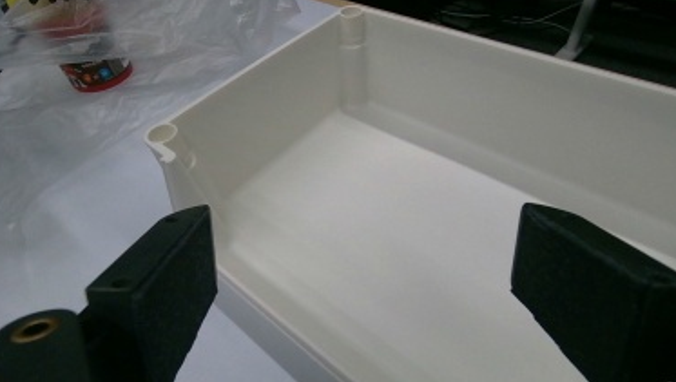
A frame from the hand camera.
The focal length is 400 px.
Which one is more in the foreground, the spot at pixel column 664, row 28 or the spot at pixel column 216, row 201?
The spot at pixel column 216, row 201

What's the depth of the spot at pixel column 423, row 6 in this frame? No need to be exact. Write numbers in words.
One hundred eighty-one centimetres

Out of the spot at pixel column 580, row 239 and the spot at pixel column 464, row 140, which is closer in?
The spot at pixel column 580, row 239

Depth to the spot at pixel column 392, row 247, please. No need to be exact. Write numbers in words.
Twenty-five centimetres

